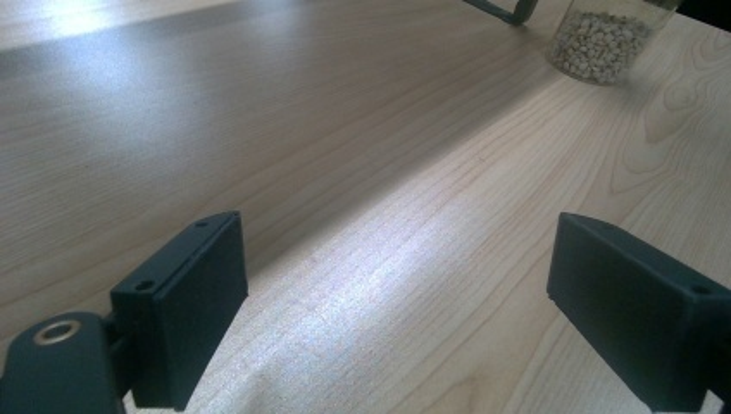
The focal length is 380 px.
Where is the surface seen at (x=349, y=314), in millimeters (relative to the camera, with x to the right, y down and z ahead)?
(-6, 41, 143)

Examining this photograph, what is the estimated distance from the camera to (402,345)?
0.452ft

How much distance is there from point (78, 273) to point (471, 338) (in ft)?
0.496

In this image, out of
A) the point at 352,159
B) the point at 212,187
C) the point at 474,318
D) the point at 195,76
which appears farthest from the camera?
the point at 195,76

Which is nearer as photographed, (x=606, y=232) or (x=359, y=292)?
(x=606, y=232)

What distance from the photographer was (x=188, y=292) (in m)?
0.070

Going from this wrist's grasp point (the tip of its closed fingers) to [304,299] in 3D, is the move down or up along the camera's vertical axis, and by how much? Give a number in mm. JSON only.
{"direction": "down", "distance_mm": 28}

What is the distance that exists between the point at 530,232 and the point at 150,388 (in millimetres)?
166

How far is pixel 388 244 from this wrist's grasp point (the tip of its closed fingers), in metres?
0.053

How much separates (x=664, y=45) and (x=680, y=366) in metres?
0.407

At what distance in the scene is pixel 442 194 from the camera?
18.9 centimetres

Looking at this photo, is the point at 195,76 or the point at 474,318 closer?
the point at 474,318

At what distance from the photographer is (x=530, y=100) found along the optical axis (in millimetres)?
256

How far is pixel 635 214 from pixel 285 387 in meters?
0.193

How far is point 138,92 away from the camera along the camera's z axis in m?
0.212

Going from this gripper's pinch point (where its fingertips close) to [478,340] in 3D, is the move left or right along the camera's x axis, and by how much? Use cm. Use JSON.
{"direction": "right", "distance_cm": 3.4}

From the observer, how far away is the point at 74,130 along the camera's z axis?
0.614ft

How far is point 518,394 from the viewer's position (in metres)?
0.131

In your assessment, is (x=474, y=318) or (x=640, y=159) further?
(x=640, y=159)

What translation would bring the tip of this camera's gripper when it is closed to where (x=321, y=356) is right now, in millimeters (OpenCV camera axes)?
(-25, 45, 18)

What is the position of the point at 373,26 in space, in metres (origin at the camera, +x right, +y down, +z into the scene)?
(0.006, -0.145, 0.300)

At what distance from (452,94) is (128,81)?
19.9 centimetres

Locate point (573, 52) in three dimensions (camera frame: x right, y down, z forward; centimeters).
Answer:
(15.6, -11.6, 27.9)

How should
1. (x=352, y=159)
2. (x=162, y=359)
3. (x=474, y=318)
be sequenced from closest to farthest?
(x=162, y=359) → (x=474, y=318) → (x=352, y=159)

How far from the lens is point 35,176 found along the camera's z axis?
0.545ft

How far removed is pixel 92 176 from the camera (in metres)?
0.170
